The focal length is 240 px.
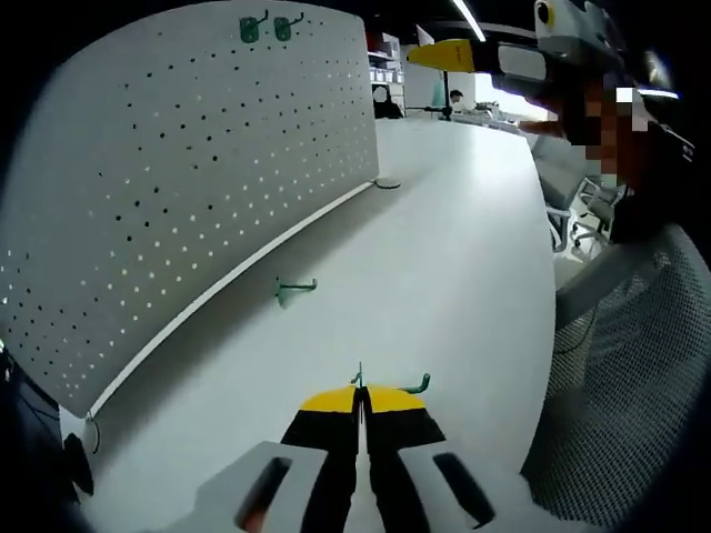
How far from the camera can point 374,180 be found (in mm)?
476

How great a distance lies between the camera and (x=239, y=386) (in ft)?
0.569

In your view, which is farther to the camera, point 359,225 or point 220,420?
point 359,225

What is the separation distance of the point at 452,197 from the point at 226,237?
380mm

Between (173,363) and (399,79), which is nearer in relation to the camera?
(173,363)

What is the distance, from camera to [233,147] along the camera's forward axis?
0.708 ft

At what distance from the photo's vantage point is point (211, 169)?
0.206m

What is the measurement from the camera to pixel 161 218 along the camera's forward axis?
178 mm

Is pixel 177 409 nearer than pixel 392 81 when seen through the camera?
Yes

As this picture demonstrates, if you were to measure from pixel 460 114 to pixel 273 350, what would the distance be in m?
3.493

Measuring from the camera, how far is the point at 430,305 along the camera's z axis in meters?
0.223

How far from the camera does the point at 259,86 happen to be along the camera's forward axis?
0.647 ft

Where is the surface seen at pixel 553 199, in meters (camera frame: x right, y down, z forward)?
(0.934, -0.361, 0.787)

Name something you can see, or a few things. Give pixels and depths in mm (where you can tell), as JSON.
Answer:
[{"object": "thin green hook", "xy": [426, 383], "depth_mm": 159}, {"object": "white pegboard", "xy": [167, 189], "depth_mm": 172}, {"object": "white table", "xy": [444, 267], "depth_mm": 262}, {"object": "mesh office chair", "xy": [633, 366]}, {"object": "small round disc", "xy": [388, 184], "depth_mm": 452}]

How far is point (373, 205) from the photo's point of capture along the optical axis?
39.2 cm

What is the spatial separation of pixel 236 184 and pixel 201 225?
64 mm

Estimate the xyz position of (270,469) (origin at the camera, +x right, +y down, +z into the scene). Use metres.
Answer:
(-0.024, 0.053, 0.045)

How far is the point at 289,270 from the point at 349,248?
0.270ft
